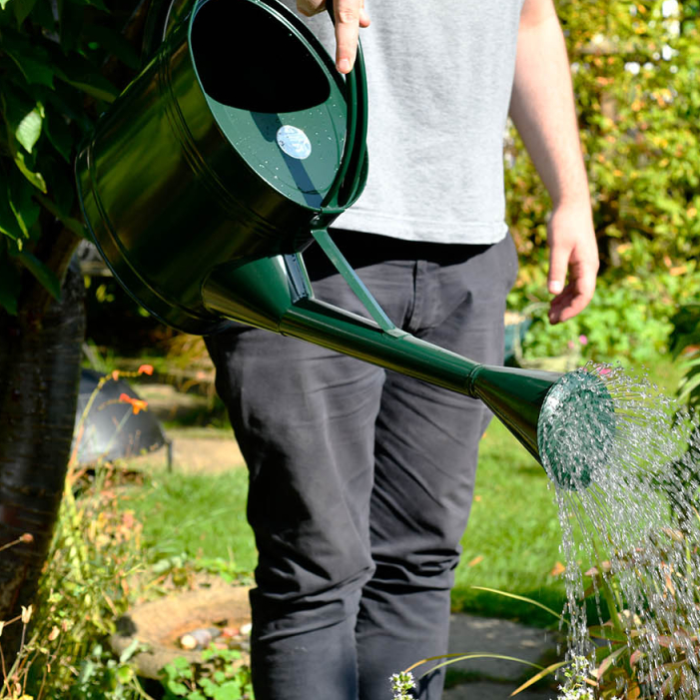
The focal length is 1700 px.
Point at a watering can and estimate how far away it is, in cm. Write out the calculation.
Position in the image: (272, 196)
Endpoints: (142, 71), (578, 488)
Span in pixels = √((578 - 142)² + (488 - 71)²) = 603 px
Real span ≈ 60.0 cm
Depth = focal length · real span / span in pixels = 1700 · 60.0 / 603 = 169.2 cm
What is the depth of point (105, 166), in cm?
172.3
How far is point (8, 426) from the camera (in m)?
2.167
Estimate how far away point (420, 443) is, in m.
2.036
